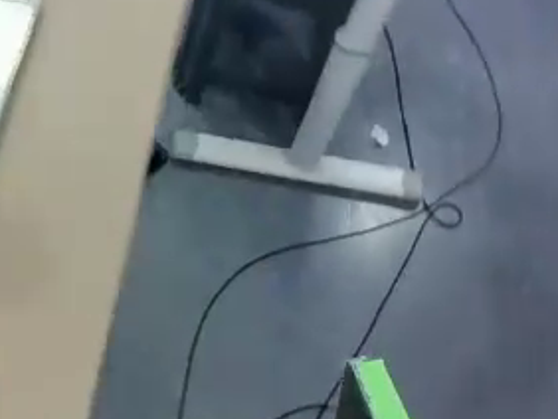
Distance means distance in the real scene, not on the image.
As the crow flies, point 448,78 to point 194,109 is 0.59 m.
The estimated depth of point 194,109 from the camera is 1.48 m.
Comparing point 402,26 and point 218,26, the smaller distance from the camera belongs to point 218,26.
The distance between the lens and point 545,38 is 1.71 m.
